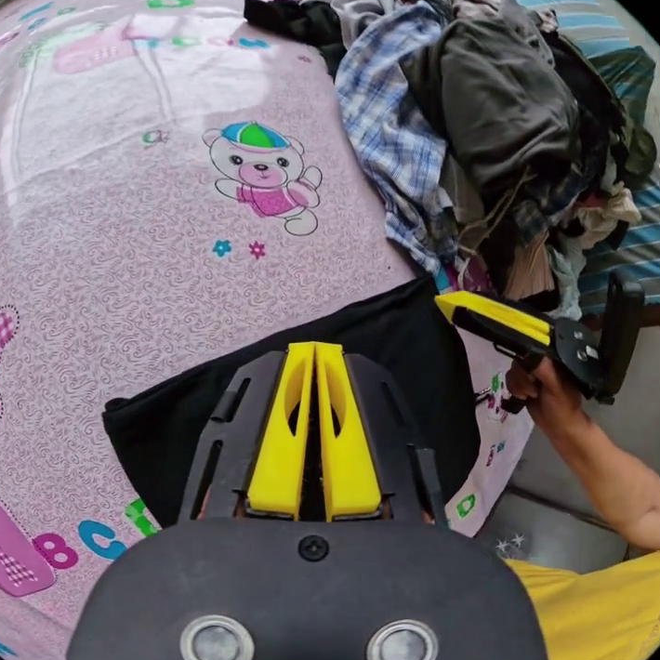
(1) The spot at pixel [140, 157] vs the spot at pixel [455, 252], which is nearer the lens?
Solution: the spot at pixel [140, 157]
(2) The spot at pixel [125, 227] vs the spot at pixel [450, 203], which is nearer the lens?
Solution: the spot at pixel [125, 227]
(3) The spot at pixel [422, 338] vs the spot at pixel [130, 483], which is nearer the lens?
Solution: the spot at pixel [130, 483]
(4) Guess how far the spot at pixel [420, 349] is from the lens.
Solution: approx. 34.2 centimeters
